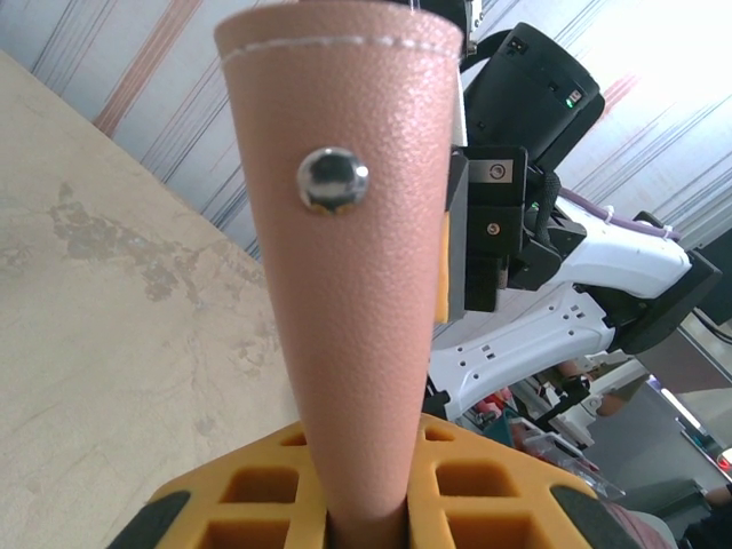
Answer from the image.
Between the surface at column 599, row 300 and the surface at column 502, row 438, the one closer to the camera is the surface at column 599, row 300.
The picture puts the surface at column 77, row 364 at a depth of 365 mm.
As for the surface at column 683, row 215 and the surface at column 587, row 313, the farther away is the surface at column 683, row 215.
